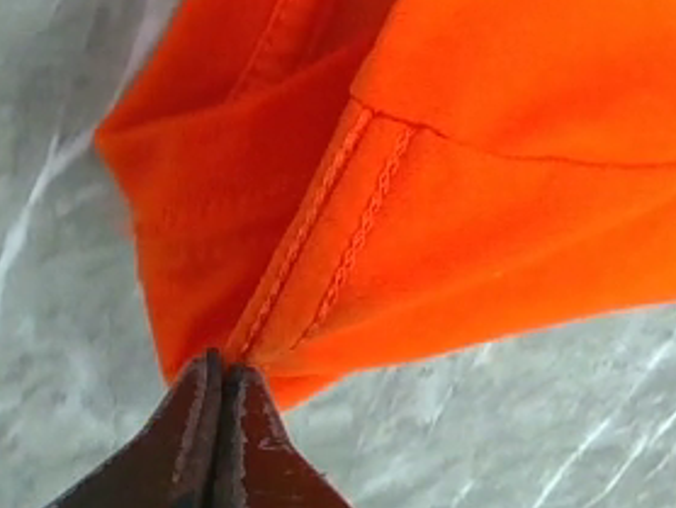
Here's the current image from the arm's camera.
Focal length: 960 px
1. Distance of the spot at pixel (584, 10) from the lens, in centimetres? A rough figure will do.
The camera is 20 centimetres from the spot at pixel (584, 10).
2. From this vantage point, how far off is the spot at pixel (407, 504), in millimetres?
The depth is 290 millimetres.
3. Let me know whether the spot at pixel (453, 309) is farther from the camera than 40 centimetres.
no
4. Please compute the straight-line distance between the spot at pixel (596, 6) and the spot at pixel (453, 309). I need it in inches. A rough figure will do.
roughly 3 inches
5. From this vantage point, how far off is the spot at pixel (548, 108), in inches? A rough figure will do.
The camera is 8 inches from the spot at pixel (548, 108).
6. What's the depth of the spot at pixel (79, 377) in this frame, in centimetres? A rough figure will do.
Depth: 21 centimetres.
